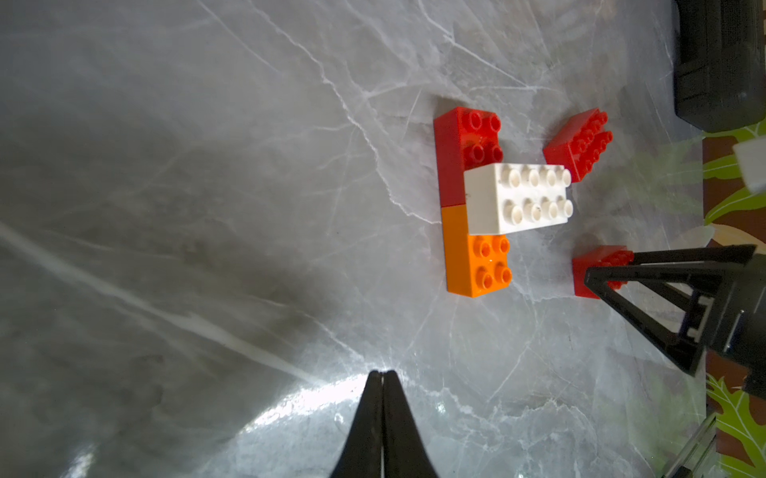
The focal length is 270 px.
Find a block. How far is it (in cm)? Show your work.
Position in the image: (517, 200)
Endpoints: (516, 164), (521, 230)
Apparent span = sqrt((521 - 516)^2 + (230 - 164)^2) = 66 px
Physical span ≈ 3.1 cm
Distance from the camera = focal length * physical span / apparent span = 270 * 3.1 / 66 = 12.7 cm
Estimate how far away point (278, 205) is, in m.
0.113
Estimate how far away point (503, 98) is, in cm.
19.1
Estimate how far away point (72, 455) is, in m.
0.082
